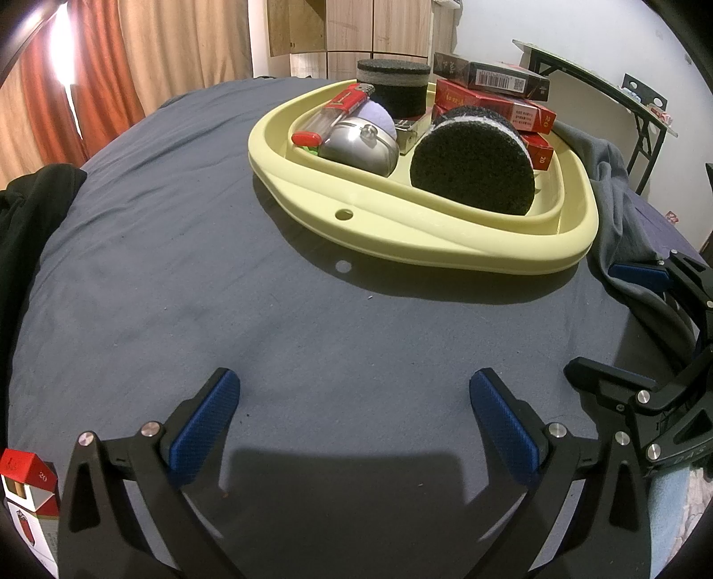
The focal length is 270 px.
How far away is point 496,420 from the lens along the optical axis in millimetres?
85

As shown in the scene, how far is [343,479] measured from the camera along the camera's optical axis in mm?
88

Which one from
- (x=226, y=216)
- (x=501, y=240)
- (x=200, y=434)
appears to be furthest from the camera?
(x=226, y=216)

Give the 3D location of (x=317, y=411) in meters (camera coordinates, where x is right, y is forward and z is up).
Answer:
(-0.014, 0.105, -0.049)

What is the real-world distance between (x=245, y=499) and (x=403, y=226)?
133 mm

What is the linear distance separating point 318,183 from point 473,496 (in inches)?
6.27

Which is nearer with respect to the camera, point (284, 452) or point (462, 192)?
point (284, 452)

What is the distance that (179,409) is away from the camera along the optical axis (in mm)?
77

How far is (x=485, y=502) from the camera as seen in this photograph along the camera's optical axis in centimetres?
7.8

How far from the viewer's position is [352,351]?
0.120 m

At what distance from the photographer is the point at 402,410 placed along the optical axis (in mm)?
105

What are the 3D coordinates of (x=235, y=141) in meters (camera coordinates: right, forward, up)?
(-0.122, 0.236, 0.159)

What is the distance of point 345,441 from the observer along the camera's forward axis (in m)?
0.098

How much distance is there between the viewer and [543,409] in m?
0.100

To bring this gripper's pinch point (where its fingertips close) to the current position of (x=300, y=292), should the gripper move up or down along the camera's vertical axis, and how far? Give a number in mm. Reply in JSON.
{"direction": "up", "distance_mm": 35}

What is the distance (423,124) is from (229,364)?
0.242m

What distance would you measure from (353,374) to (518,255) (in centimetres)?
9.0

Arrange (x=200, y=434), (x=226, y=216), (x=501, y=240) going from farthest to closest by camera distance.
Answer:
(x=226, y=216) > (x=501, y=240) > (x=200, y=434)

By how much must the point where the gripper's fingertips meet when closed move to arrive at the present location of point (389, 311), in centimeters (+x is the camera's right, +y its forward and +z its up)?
(1.8, 0.1, 2.6)

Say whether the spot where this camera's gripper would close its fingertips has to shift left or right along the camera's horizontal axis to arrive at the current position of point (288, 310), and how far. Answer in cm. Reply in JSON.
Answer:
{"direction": "left", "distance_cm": 3.1}

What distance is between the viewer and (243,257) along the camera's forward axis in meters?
0.150

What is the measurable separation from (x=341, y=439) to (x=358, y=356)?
1.47 inches

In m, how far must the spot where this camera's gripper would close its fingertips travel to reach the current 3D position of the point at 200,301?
0.088

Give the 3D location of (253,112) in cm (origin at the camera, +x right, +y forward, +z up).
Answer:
(-12.9, 28.4, 23.7)

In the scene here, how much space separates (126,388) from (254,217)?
13.4 cm

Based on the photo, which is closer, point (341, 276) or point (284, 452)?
point (284, 452)

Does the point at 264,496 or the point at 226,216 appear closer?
the point at 264,496
